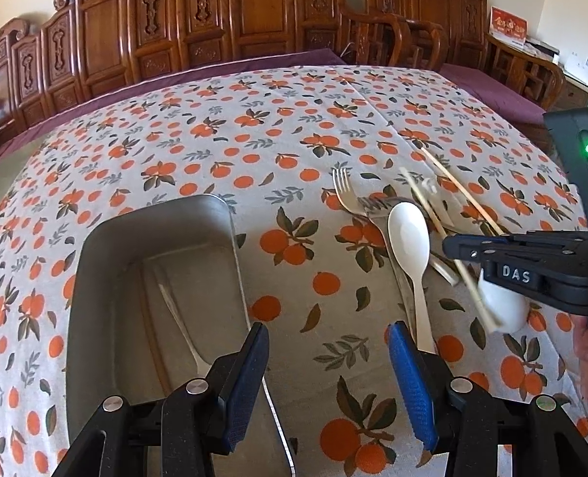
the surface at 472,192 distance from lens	11.8 in.
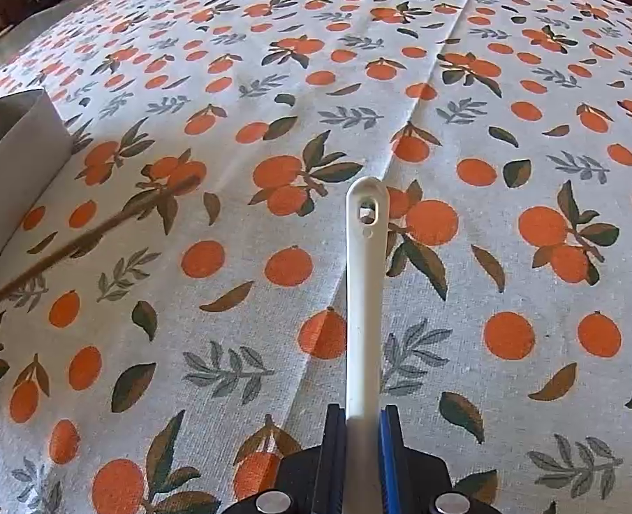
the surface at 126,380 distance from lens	6.5 in.
